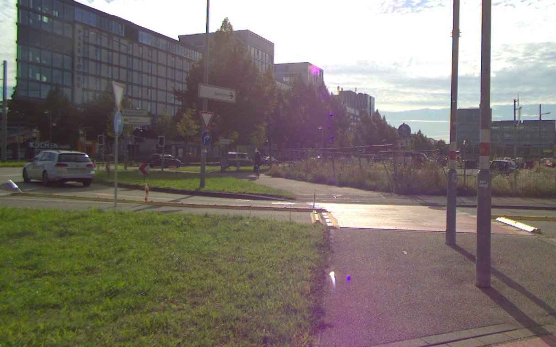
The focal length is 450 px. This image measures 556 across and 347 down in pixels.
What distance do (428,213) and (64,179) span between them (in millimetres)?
17619

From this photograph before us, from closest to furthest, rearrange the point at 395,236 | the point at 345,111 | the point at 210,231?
the point at 210,231
the point at 395,236
the point at 345,111

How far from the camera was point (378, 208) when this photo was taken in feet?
39.7

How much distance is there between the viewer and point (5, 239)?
261 inches

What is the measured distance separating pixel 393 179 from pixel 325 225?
423 inches

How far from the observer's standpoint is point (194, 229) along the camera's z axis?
759 cm

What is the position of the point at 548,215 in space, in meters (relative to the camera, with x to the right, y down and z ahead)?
(6.82, 1.03, 10.63)

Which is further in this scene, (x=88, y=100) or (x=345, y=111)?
(x=88, y=100)

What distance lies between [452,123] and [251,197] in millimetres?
9145

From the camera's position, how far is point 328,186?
63.4ft

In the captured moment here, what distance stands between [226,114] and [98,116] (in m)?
43.2

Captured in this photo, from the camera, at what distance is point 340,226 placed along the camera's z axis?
8987mm

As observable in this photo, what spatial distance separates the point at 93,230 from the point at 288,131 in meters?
48.5

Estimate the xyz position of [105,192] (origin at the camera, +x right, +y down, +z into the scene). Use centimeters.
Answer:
(-563, 60, 1568)

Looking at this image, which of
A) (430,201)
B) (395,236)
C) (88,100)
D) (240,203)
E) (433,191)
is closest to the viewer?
(395,236)

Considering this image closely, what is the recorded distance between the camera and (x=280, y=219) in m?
8.74

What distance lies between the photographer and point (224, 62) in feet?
143

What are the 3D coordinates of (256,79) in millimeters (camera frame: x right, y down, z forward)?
(-2074, -9036, 45002)

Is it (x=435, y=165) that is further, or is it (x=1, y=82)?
(x=1, y=82)

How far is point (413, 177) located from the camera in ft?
60.3

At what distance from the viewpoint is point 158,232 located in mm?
6942

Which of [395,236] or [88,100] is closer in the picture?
[395,236]

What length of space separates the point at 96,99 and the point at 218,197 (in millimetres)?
69889
